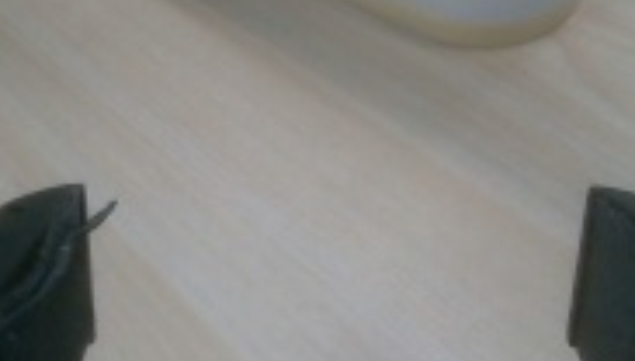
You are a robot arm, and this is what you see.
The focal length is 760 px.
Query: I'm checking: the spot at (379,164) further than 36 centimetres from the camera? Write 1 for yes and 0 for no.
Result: 0
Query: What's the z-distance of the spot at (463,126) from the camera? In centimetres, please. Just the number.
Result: 22.9
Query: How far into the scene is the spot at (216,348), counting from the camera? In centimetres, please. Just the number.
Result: 19.1
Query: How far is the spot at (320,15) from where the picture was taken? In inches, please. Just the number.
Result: 10.6
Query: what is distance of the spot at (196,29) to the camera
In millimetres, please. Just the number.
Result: 272
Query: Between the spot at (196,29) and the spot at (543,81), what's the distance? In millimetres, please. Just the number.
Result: 121
